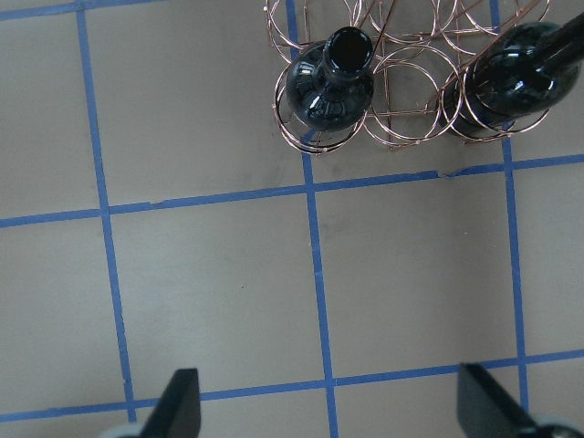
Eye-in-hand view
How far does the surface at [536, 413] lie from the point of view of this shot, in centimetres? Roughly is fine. 53 cm
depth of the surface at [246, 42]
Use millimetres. 492 mm
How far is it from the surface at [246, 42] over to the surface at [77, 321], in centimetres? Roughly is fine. 39 cm
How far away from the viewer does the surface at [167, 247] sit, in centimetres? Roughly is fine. 51 cm
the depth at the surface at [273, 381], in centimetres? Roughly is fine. 52 cm
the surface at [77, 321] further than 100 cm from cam No
